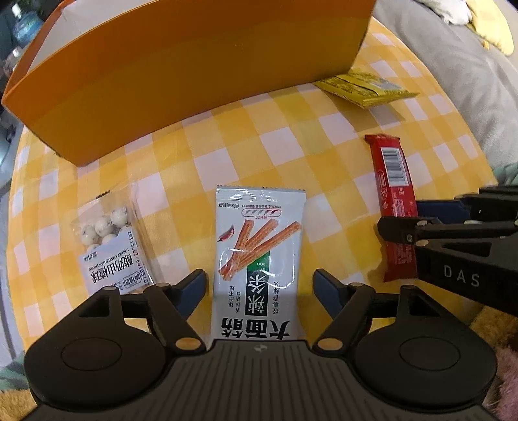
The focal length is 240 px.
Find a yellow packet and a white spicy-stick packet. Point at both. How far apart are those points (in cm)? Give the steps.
Yellow packet: pixel (365, 89), depth ≈ 16.9 cm
White spicy-stick packet: pixel (258, 222), depth ≈ 16.3 cm
Difference across the image ≈ 14.2 cm
Depth difference = 16.9 - 16.3 = 0.6 cm
Straight-line distance = √(difference across the image² + depth difference²) = √(14.2² + 0.6²) = 14.2 cm
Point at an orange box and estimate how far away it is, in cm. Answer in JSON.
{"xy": [161, 63], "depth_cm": 12.8}
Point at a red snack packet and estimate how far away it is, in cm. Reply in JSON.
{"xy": [396, 195], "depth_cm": 16.4}
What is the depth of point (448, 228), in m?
0.094
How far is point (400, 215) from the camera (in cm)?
16.0
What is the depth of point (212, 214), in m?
0.171
